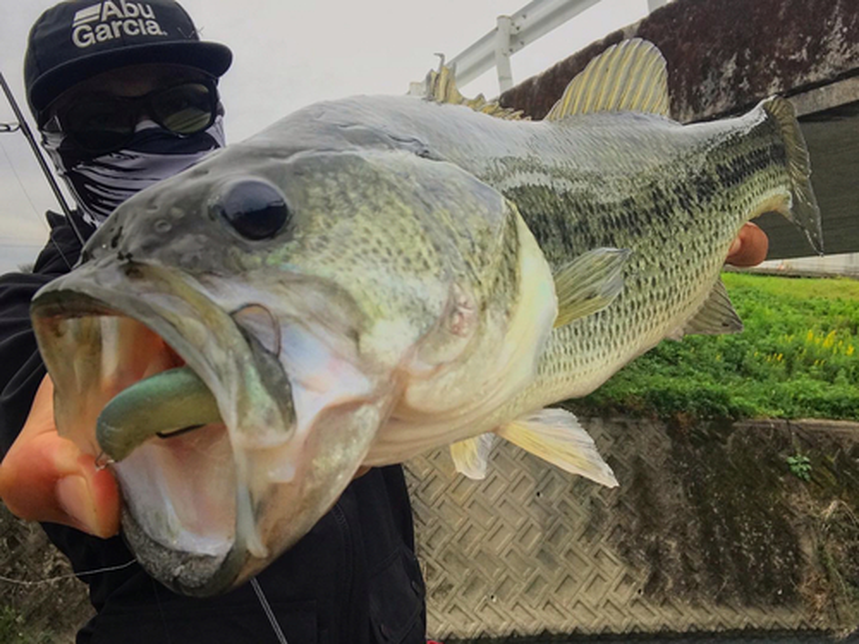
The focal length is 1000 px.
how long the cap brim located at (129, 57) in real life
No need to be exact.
16 cm.
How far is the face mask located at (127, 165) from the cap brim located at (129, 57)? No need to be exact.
9 cm.
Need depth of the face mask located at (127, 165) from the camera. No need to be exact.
84 cm.
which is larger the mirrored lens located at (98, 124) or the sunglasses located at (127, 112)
The sunglasses.
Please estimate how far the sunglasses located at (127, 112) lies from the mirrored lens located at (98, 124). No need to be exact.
3 cm.
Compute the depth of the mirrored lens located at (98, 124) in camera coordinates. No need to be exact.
84 cm.
